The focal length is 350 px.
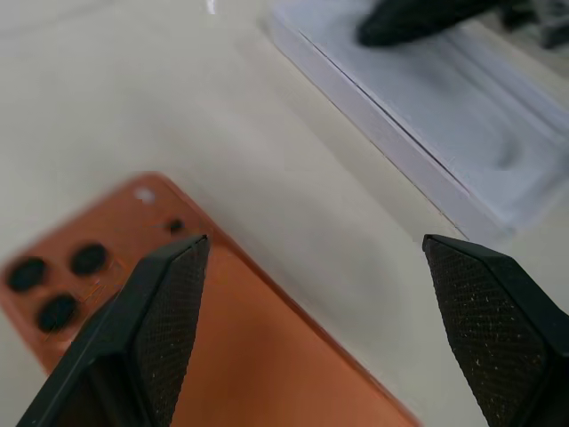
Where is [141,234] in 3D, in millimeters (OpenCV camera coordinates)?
(-56, 8, 137)

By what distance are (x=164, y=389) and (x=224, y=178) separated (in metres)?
0.119

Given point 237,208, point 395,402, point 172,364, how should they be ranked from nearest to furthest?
point 172,364 < point 395,402 < point 237,208

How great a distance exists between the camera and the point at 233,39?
0.729ft

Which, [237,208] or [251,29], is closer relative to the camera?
[237,208]

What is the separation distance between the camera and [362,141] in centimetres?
19.1

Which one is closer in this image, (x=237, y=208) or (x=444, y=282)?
(x=444, y=282)

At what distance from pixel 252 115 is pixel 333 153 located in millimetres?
50

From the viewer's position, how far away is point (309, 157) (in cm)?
18.5

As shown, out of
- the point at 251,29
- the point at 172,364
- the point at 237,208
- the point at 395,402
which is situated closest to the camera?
the point at 172,364

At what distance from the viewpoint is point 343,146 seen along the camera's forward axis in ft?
0.622

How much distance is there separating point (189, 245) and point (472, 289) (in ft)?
0.220

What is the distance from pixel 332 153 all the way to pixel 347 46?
67 mm

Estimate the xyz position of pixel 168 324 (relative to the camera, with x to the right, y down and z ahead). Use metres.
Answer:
(-0.023, 0.022, 0.070)

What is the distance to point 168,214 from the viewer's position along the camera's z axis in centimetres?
14.3

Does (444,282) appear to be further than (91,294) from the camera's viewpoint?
No

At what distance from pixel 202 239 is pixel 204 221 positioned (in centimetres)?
4.9

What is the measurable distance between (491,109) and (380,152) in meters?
0.070

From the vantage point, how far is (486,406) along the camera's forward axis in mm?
71

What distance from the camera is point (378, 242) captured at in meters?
0.165

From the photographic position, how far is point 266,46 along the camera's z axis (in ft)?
0.726

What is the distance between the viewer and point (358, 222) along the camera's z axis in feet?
0.556

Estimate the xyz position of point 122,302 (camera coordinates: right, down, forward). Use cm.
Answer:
(-2.9, 1.6, 6.3)
